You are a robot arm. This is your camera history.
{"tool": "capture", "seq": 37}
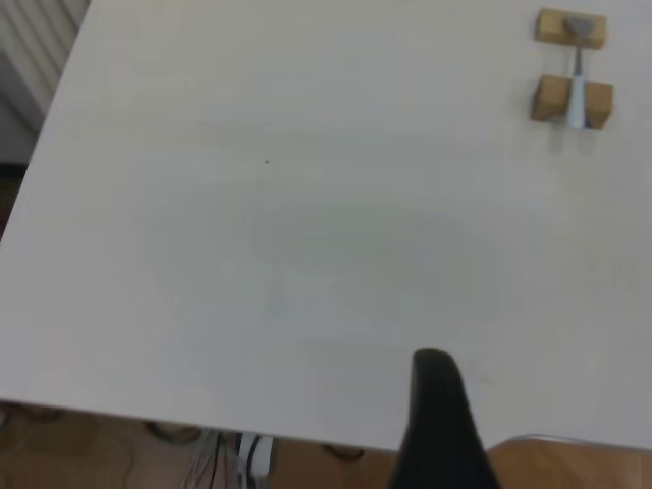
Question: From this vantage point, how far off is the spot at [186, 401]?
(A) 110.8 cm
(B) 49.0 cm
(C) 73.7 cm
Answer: B

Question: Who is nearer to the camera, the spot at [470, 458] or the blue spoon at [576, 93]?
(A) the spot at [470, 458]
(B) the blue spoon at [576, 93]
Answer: A

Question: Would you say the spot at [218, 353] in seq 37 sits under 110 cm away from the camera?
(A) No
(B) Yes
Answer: B

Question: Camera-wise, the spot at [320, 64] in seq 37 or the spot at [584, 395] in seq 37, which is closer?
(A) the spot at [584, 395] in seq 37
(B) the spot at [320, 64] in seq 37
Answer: A

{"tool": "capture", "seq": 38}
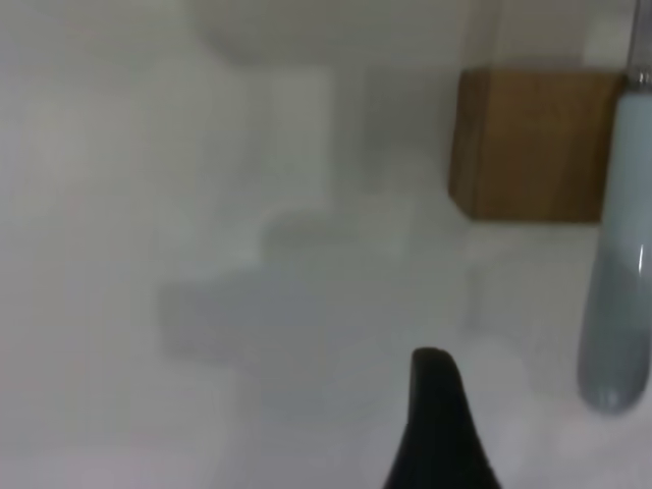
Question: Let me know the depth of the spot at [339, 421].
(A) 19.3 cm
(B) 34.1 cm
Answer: A

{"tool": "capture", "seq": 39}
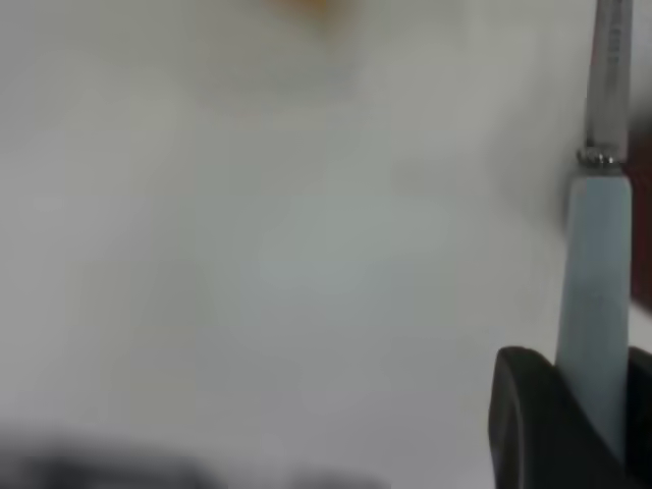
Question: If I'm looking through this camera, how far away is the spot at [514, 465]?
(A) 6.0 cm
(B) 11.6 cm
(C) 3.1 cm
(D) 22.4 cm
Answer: B

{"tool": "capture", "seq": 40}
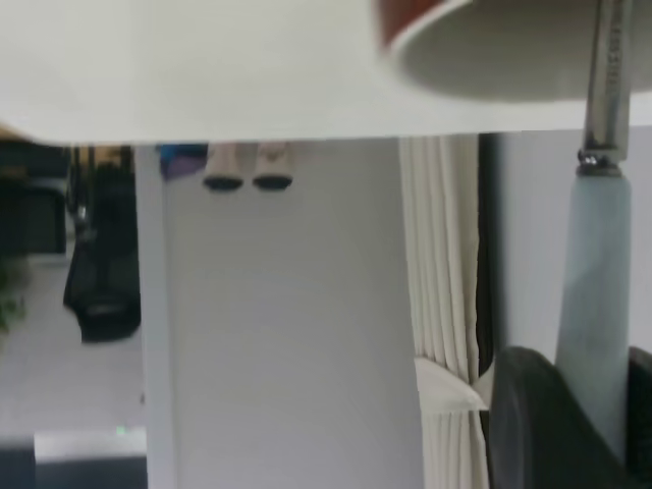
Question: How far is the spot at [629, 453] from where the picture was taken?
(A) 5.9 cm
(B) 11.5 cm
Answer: B

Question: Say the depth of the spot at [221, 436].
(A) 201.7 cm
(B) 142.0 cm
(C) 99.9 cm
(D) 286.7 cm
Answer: B

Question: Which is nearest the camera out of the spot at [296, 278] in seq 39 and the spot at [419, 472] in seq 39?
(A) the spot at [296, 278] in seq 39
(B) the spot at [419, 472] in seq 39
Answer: A

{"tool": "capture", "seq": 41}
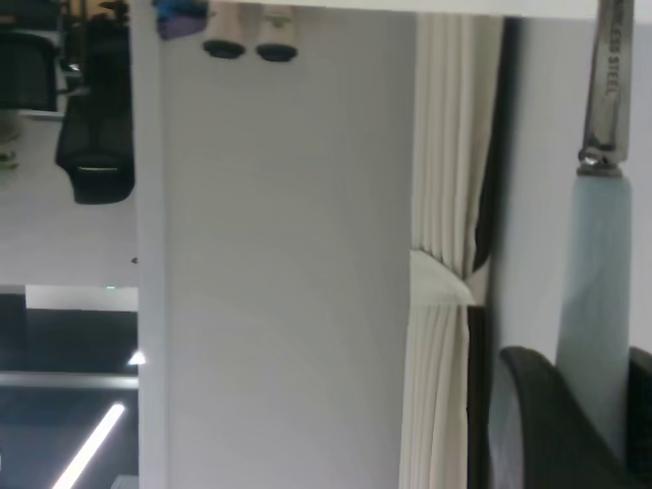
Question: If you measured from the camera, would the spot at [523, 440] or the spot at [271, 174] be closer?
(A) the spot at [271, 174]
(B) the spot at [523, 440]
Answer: B

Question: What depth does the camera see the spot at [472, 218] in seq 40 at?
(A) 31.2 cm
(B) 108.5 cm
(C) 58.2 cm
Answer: B

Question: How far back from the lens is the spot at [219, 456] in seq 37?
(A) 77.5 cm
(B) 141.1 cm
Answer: B

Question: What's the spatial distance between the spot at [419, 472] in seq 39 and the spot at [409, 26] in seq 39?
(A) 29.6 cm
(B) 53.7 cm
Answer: A

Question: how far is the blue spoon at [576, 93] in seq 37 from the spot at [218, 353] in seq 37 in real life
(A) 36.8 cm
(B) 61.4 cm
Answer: A

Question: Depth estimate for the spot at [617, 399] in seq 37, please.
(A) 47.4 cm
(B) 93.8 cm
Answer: A

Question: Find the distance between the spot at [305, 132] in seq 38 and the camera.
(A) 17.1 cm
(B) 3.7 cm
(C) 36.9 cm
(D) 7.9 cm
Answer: A

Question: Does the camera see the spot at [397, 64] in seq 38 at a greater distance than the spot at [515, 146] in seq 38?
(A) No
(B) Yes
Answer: B

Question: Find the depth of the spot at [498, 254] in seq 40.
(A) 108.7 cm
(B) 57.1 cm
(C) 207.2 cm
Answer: A

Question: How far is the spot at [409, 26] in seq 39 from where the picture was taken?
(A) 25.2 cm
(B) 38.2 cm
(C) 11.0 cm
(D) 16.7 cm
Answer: A

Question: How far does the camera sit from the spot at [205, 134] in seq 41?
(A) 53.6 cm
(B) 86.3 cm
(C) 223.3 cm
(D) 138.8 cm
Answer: D

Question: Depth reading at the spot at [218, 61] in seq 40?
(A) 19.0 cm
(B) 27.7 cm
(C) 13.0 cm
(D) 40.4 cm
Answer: D

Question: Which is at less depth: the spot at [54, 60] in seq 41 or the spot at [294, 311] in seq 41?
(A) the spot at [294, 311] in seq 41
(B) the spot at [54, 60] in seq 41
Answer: A

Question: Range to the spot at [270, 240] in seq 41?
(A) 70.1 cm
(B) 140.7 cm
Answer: B

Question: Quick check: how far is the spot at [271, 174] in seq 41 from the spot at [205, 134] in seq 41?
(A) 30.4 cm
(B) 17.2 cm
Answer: B

